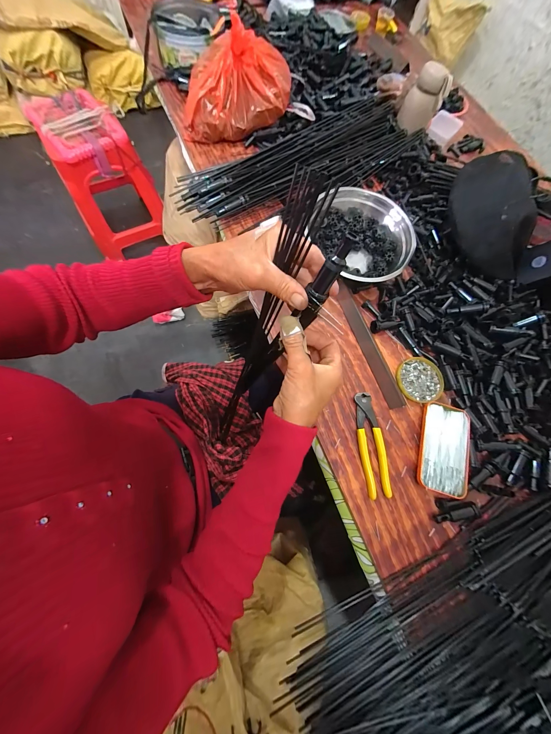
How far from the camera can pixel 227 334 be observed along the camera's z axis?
4.001ft

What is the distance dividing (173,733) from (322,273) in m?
0.825

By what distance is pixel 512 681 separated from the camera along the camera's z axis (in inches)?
12.60

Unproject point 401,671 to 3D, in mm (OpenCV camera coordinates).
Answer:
(171, 412, 338)

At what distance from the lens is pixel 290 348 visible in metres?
0.273

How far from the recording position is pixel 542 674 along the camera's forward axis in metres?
0.317

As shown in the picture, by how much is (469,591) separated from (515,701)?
10.4 cm

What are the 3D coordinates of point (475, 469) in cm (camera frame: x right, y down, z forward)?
(33.6, 17.2, 42.0)

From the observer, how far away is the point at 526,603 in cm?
35.5

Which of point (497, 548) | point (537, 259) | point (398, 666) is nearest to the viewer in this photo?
point (398, 666)

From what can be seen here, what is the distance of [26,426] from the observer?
0.183 m

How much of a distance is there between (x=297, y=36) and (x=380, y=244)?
75.9cm

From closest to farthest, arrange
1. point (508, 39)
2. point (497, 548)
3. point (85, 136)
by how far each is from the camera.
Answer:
1. point (497, 548)
2. point (85, 136)
3. point (508, 39)

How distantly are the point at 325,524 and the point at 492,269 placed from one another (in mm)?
1007

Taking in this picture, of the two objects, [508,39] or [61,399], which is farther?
[508,39]

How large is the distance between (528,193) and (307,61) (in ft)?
2.371

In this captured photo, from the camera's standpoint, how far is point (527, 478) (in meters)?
0.423

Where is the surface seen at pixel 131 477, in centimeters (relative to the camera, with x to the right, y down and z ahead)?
(-15.8, 12.1, 27.4)

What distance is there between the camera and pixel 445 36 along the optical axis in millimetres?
1335

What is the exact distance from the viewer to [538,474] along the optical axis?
0.416 meters

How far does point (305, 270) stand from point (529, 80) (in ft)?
6.700

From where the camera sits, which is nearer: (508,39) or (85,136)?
(85,136)
